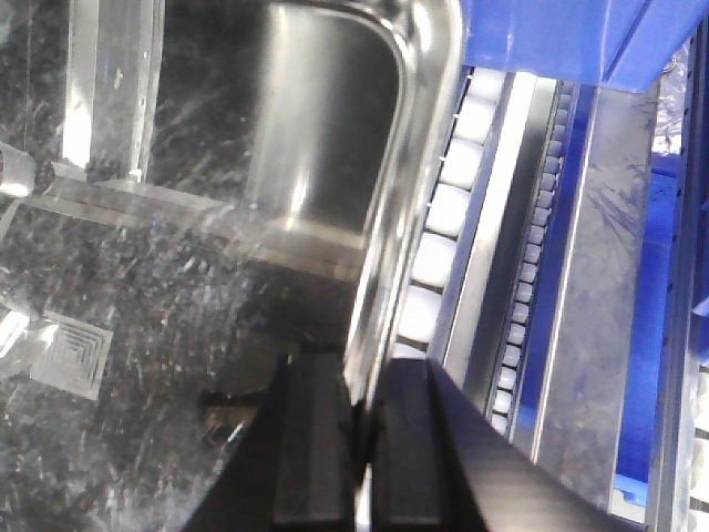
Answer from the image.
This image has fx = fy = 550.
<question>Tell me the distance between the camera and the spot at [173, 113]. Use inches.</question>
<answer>That's 7.6 inches.</answer>
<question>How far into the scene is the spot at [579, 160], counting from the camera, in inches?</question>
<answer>13.3 inches.</answer>
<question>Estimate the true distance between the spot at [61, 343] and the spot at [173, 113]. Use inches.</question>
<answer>Estimated: 3.5 inches.</answer>
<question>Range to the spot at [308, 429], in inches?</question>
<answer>Its depth is about 3.4 inches.</answer>
